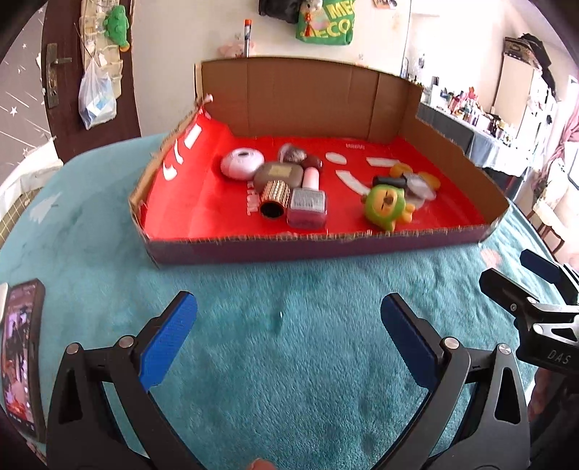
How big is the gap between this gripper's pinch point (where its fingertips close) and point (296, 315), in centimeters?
2.6

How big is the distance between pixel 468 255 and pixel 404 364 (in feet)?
0.528

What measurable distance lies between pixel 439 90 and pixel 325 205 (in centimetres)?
175.6

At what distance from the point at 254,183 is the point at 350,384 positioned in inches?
7.74

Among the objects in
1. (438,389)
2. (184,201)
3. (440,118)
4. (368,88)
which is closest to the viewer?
(438,389)

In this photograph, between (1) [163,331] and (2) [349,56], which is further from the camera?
(2) [349,56]

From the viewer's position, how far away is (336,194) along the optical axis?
23.8cm

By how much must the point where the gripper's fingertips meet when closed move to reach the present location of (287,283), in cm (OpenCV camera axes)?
(0.0, 0.4, 2.9)

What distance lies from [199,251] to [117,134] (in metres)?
1.237

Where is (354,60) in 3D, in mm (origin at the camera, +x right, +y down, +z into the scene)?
(423, -1083, 1066)

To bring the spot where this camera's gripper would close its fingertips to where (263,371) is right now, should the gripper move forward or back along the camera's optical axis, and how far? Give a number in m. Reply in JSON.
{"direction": "back", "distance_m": 0.018}

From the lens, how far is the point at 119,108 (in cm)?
81.8

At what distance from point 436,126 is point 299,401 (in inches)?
60.77

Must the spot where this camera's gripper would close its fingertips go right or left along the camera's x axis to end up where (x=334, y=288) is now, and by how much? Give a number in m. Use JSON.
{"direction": "right", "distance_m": 0.035}

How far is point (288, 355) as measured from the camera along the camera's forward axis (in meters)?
0.122

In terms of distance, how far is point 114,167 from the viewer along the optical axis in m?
0.274

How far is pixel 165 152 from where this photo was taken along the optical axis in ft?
0.565

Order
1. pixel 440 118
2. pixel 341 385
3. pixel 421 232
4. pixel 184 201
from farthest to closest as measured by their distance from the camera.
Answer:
pixel 440 118 > pixel 184 201 > pixel 421 232 > pixel 341 385

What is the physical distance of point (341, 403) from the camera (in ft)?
0.327

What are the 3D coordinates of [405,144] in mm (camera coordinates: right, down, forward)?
(215, -158, 344)

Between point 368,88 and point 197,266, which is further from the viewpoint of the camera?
point 368,88

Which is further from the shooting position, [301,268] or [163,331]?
[301,268]

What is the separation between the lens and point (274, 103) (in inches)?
12.22

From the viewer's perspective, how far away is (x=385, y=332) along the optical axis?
0.134 metres

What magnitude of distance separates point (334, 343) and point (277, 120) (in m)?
0.326

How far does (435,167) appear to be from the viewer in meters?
0.281

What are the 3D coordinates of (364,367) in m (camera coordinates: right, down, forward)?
(0.049, 0.087, 0.117)
